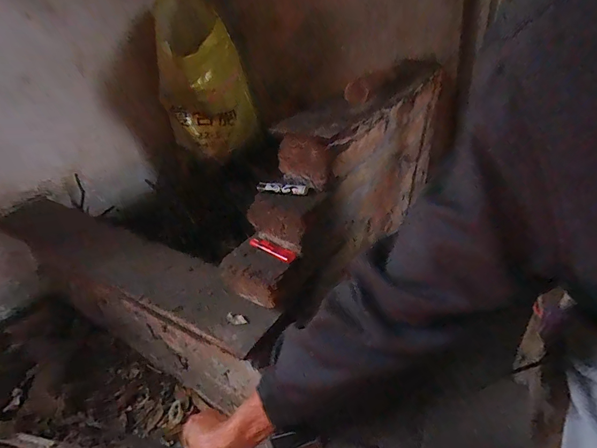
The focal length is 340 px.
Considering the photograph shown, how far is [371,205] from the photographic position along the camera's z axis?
0.721 meters

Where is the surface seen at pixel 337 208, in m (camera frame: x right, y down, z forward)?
(0.067, -0.027, 0.585)

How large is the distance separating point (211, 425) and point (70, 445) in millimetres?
455

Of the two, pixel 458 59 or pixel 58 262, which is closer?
pixel 458 59

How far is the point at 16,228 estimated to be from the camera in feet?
3.240

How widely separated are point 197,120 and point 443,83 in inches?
29.52

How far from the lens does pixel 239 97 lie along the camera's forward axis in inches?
43.09

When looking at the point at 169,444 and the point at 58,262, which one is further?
the point at 58,262

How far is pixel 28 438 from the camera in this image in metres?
0.706

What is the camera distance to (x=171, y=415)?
29.24 inches

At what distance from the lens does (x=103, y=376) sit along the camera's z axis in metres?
0.837

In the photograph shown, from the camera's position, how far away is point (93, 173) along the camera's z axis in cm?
119.7

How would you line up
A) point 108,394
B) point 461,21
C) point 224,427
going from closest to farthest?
point 224,427 → point 108,394 → point 461,21

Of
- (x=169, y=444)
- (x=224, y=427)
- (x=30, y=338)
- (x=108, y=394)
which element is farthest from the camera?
(x=30, y=338)

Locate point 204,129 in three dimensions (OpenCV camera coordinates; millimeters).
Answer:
(-297, -297, 1068)

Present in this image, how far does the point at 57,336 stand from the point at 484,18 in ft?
5.067

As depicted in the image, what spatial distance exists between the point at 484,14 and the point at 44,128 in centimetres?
125.8

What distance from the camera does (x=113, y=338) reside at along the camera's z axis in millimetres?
910

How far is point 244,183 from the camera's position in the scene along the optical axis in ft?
3.987

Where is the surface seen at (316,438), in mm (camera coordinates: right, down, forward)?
(21, 250, 395)

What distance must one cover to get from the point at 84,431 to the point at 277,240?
0.618 meters

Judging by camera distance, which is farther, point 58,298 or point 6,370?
point 58,298

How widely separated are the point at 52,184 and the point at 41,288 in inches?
13.30
